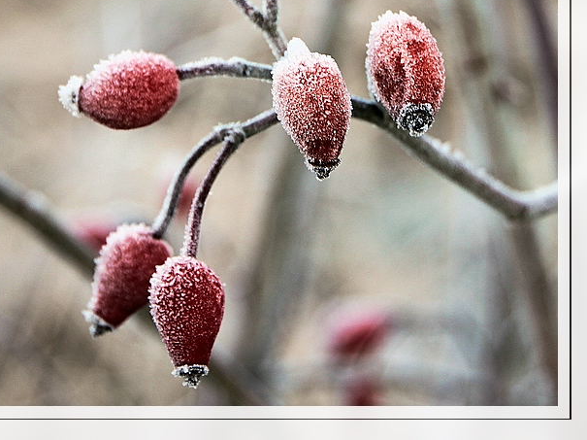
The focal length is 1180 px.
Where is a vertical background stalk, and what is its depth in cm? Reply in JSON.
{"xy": [478, 57], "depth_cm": 28.1}
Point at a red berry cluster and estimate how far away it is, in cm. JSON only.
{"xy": [160, 81], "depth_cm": 18.6}
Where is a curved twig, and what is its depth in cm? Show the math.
Position in the image: (464, 169)
Endpoints: (351, 101), (545, 214)
Apparent span = √((545 - 351)² + (214 - 101)²) = 225 px
True span ≈ 3.8 cm
Depth = focal length × true span / apparent span = 1180 × 3.8 / 225 = 19.9 cm
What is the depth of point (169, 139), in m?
0.386
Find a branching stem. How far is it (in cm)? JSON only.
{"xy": [83, 254], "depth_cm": 24.2}
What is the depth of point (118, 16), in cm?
38.5
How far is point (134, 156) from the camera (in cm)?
38.7
